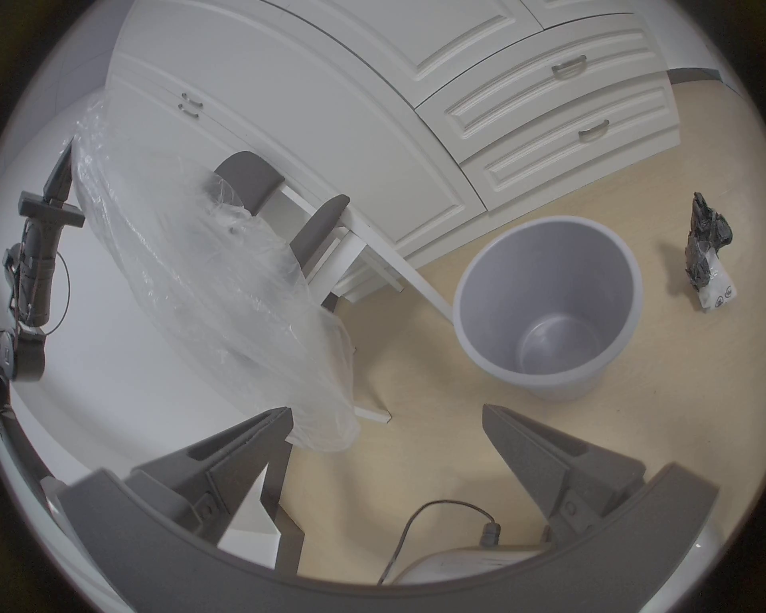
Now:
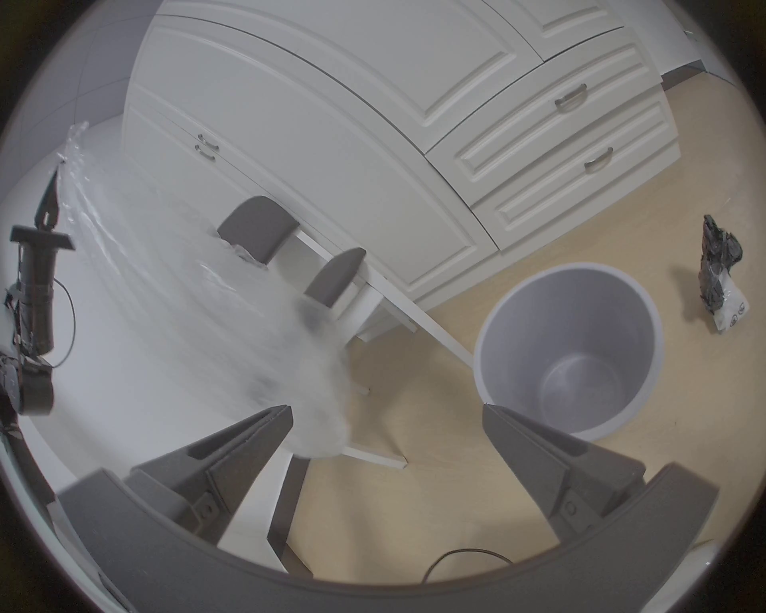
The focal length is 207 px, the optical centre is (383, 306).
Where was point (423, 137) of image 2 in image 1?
[414, 91]
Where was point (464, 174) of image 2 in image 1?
[455, 131]
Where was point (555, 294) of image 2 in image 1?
[538, 248]
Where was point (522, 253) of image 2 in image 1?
[511, 215]
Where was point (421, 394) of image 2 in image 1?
[405, 350]
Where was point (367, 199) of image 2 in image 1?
[354, 153]
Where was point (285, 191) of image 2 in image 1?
[270, 146]
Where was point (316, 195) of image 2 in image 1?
[302, 149]
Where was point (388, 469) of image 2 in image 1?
[372, 423]
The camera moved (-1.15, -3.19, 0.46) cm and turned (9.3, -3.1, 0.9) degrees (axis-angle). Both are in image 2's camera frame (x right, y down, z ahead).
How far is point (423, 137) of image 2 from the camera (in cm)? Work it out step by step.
Same point in image 1: (414, 91)
Lens distortion: too large to triangulate
Depth ≈ 41.0 cm
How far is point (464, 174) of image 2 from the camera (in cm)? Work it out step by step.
Same point in image 1: (455, 131)
Lens distortion: too large to triangulate
Depth ≈ 44.6 cm
